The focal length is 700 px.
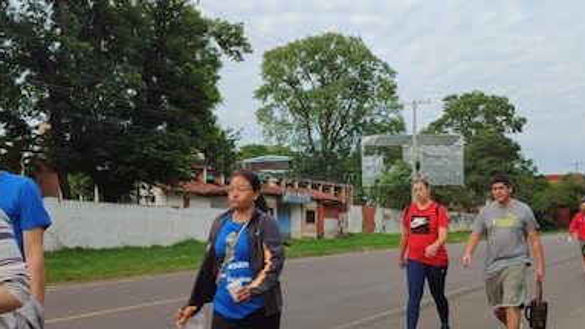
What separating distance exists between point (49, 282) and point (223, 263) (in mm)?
12949

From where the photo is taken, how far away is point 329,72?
63.7 m

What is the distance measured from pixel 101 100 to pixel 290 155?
38.7 m

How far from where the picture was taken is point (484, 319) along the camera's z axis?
9391mm

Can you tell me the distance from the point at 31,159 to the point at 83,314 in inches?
762

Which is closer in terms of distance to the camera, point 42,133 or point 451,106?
point 42,133

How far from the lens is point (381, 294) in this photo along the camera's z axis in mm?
12385

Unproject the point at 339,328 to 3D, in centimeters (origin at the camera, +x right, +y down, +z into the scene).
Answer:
(61, 209, 883)

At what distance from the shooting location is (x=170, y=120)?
30.6 m

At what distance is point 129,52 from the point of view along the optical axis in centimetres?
2834

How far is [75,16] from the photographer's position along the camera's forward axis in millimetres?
27095

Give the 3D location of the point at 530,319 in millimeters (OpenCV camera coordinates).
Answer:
(2388, 1546, 6750)

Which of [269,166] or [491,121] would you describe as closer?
[269,166]

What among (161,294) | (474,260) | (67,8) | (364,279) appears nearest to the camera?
(161,294)

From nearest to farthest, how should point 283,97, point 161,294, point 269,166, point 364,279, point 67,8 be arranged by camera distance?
1. point 161,294
2. point 364,279
3. point 67,8
4. point 269,166
5. point 283,97

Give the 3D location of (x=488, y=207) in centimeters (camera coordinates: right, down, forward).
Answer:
(202, 44, 705)

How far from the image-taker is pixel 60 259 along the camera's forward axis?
22.1 meters

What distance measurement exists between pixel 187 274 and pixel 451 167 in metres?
33.1

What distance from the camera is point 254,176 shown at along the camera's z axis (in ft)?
14.2

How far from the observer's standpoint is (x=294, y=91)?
2531 inches

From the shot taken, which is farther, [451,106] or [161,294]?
[451,106]

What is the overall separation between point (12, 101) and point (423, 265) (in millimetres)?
22385

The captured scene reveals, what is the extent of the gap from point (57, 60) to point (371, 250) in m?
14.4
